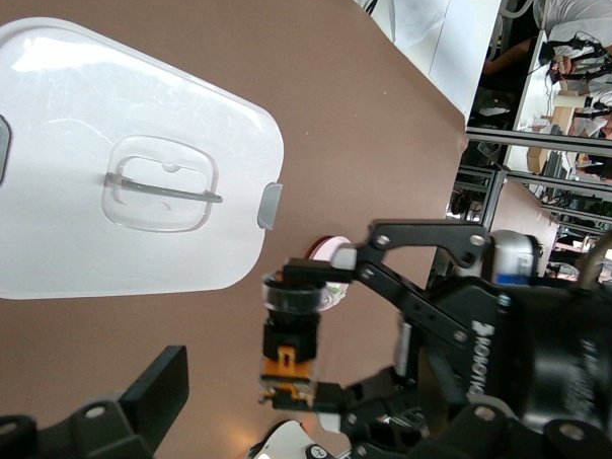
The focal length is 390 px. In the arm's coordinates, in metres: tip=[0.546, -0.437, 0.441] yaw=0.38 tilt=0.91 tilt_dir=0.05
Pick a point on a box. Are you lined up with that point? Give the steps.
Box: at (61, 226)
Where the gripper would land if it went straight down: (55, 224)
Error right in the image ≈ 0.003 m
Error up in the image ≈ -0.003 m
Image right, in the arm's axes = (cos(yaw), sin(yaw)) = (cos(0.38), sin(0.38)) = (0.929, 0.371)
Image up, in the arm's axes = (-sin(yaw), cos(yaw)) = (-0.371, 0.929)
Move = error right × image right + error up × image up = 0.003 × (0.929, 0.371) + (-0.003) × (-0.371, 0.929) = (0.004, -0.002) m
New position = tip + move = (0.546, -0.437) + (0.004, -0.002) = (0.550, -0.439) m
Length of the move = √(0.004² + (-0.002)²) = 0.004 m
Lined up (within 0.02 m)? 0.004 < 0.02, so yes
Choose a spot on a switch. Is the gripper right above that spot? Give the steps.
Switch: at (291, 342)
Where the gripper would land if it went straight down: (55, 224)
Error right in the image ≈ 0.021 m
Error up in the image ≈ -0.014 m
Image right, in the arm's axes = (cos(yaw), sin(yaw)) = (cos(0.38), sin(0.38)) = (0.929, 0.371)
Image up, in the arm's axes = (-sin(yaw), cos(yaw)) = (-0.371, 0.929)
Move = error right × image right + error up × image up = 0.021 × (0.929, 0.371) + (-0.014) × (-0.371, 0.929) = (0.025, -0.005) m
New position = tip + move = (0.546, -0.437) + (0.025, -0.005) = (0.571, -0.442) m
Length of the move = √(0.025² + (-0.005)²) = 0.025 m
Lined up (within 0.02 m)? 0.025 ≥ 0.02, so no
